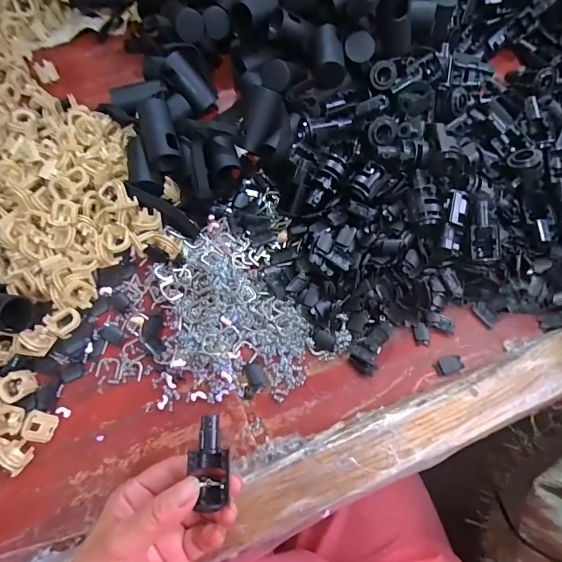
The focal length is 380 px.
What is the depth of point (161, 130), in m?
0.361
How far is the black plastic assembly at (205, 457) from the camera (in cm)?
23.7
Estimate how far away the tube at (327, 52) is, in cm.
39.7
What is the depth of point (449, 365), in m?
0.324
